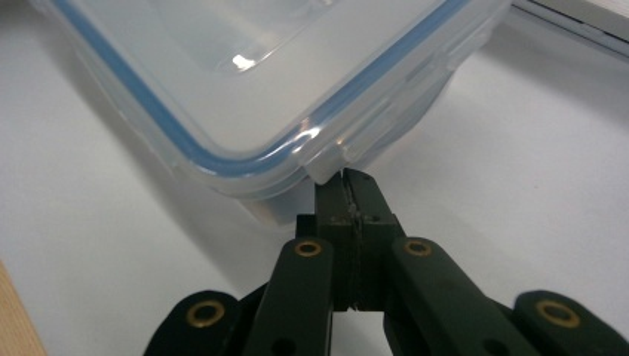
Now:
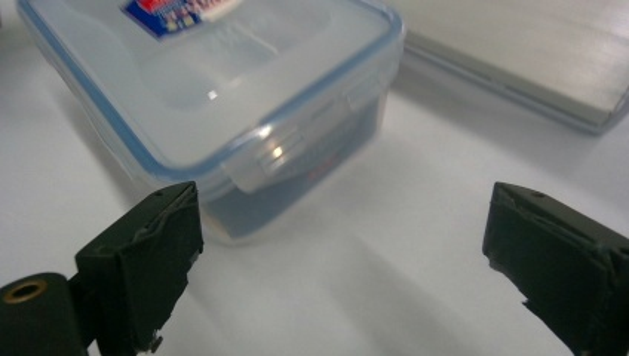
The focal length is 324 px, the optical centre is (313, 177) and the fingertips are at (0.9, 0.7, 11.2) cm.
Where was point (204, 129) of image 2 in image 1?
[256, 102]
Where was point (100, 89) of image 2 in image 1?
[111, 47]
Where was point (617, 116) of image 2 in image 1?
out of view
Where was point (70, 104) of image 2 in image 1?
[65, 56]
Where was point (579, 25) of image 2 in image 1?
out of view
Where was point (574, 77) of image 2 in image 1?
out of view
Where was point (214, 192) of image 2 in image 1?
[279, 186]
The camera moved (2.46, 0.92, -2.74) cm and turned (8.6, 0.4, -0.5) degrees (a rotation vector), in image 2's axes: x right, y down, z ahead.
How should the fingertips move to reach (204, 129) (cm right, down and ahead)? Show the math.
Match in image 1: (256, 102)
Lens distortion: small
With the camera's turn undone = (256, 102) rotated by (-8.6, -0.4, 0.5) degrees = (255, 151)
Shift in x = 255 − 204 = 51 px
Pixels from centre = 255 − 313 = -58 px
Depth = (focal length × move right − pixels from centre × move ahead) / shift = (324 × 2.46 − (-58) × (-2.74)) / 51 = (797.04 − 158.92) / 51 = 638.12 / 51 = 12.5 cm
Right of the camera = (x − centre x) × depth / focal length = (204 − 313) × 12.5 / 324 = -4.2 cm
Down from the camera = (y − centre y) × depth / focal length = (129 − 177) × 12.5 / 324 = -1.9 cm
From the fingertips = (right, down, depth) − fingertips = (-4.2, -1.9, 12.5) − (0.9, 0.7, 11.2) = (-5.1, -2.6, 1.3) cm
Between the fingers? no
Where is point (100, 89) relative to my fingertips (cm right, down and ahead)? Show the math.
Match in image 1: (111, 47)
Lens distortion: small
With the camera's turn undone = (111, 47) rotated by (-8.6, -0.4, 0.5) degrees = (118, 99)
Shift in x = 118 − 100 = 18 px
Pixels from centre = 118 − 313 = -195 px
Depth = (focal length × move right − pixels from centre × move ahead) / shift = (324 × 2.46 − (-195) × (-2.74)) / 18 = (797.04 − 534.3) / 18 = 262.74 / 18 = 14.6 cm
Right of the camera ≈ -9.8 cm
Down from the camera ≈ -4.0 cm
From the fingertips = (right, down, depth) − fingertips = (-9.8, -4.0, 14.6) − (0.9, 0.7, 11.2) = (-10.7, -4.7, 3.4) cm
Between the fingers? no
